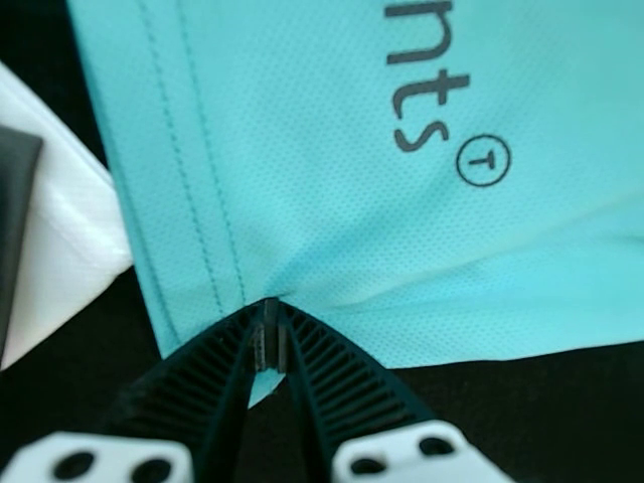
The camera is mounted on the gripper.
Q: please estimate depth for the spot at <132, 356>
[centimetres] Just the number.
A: 13.7
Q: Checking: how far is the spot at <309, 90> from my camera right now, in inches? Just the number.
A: 4.6
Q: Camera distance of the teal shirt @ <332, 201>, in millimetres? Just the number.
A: 120
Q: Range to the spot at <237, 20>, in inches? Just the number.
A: 4.3
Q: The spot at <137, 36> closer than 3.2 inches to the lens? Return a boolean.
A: False
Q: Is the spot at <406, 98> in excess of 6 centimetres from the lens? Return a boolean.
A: True
